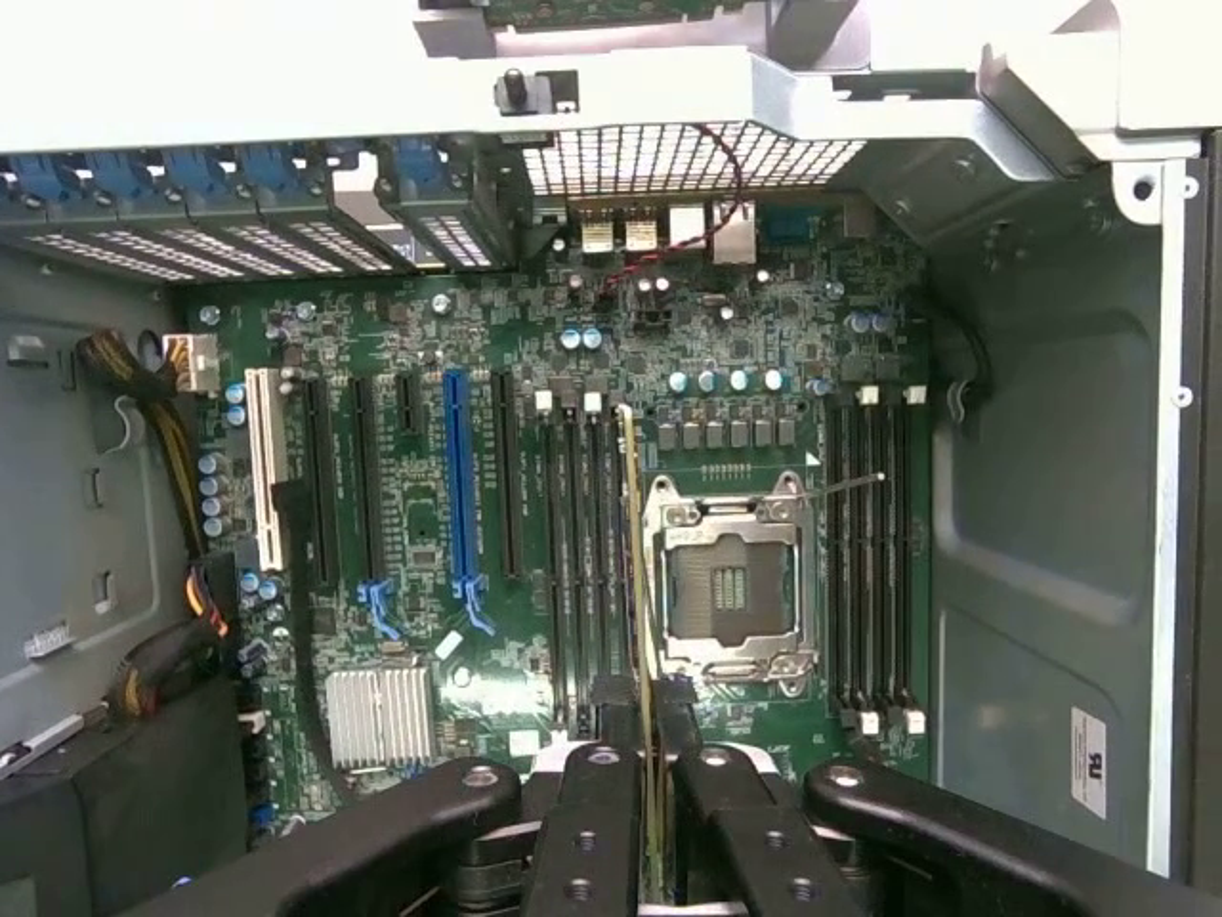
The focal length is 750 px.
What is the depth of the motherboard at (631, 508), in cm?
33.8
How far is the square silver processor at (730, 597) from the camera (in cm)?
34.4
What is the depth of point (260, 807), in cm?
34.0
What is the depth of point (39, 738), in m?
0.241
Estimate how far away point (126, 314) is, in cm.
29.7
